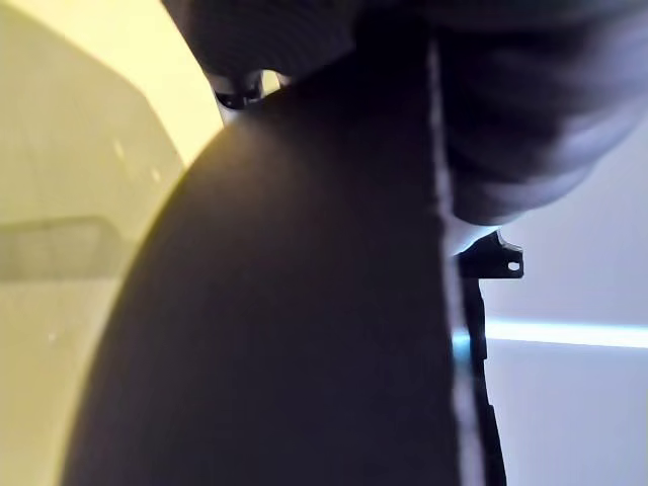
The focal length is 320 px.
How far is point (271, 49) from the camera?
0.193 ft

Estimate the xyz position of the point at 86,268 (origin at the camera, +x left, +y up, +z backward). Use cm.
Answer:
(9.3, -0.3, -12.2)

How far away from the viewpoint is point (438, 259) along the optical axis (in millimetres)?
43

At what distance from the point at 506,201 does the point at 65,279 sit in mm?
141

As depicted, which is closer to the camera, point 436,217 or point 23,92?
point 436,217

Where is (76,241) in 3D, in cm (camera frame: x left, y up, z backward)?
(9.4, 0.7, -11.8)

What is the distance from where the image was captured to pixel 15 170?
0.098 m

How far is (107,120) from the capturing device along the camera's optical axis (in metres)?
0.128

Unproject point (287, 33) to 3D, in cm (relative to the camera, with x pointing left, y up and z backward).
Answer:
(0.8, 4.0, -5.6)

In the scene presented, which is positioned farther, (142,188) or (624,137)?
(142,188)

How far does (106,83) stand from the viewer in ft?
0.413

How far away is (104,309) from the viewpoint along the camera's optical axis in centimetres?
12.9

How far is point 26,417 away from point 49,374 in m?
0.014

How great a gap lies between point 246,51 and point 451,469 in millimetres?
74

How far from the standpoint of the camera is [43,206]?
0.106m

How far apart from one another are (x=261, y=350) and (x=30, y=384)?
0.363 ft

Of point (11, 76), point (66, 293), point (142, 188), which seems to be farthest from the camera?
point (142, 188)

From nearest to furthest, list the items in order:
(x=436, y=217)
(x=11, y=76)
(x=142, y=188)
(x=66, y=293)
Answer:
(x=436, y=217) < (x=11, y=76) < (x=66, y=293) < (x=142, y=188)

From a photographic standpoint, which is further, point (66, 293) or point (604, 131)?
point (66, 293)

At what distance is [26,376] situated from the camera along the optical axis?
10.2 cm

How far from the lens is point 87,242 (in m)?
0.122

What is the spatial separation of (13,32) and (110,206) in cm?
6.0

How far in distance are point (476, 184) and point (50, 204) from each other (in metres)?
0.133
